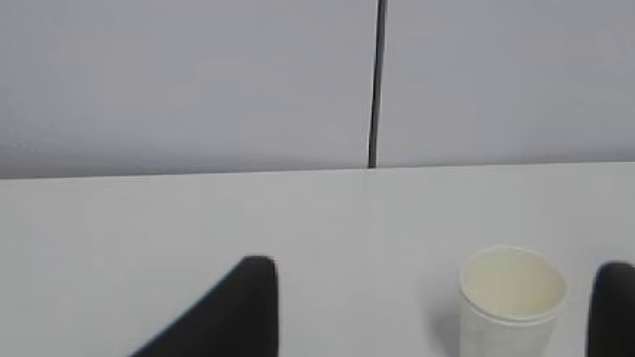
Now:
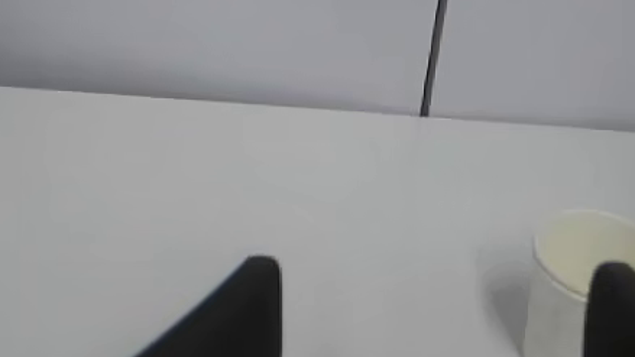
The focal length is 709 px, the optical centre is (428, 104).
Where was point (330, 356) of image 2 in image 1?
out of view
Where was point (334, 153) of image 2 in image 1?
[293, 211]
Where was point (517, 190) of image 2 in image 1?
[454, 227]
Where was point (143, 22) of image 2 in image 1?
[113, 110]
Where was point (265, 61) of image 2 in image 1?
[225, 133]
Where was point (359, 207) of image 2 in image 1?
[317, 258]
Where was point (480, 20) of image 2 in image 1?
[412, 80]
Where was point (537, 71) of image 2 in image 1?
[466, 118]
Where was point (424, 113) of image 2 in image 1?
[371, 165]
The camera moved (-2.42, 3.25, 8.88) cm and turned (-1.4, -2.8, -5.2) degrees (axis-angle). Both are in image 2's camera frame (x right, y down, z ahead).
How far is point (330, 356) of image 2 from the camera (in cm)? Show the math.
In image 1: out of view, so can't triangulate
Depth by eye ≈ 39.4 cm
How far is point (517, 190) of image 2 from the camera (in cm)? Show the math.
In image 1: (454, 227)
Lens distortion: small
Without the rotation = (454, 227) rotated by (1.4, 2.8, 5.2) degrees = (478, 213)
Shift in x = 478 - 517 = -39 px
Pixels from centre = 478 - 428 = 50 px
Depth = (focal length · move right - pixels from centre · move ahead) / shift = (709 · (-2.42) - 50 · 8.88) / (-39) = (-1715.78 - 444) / (-39) = -2159.78 / (-39) = 55.4 cm
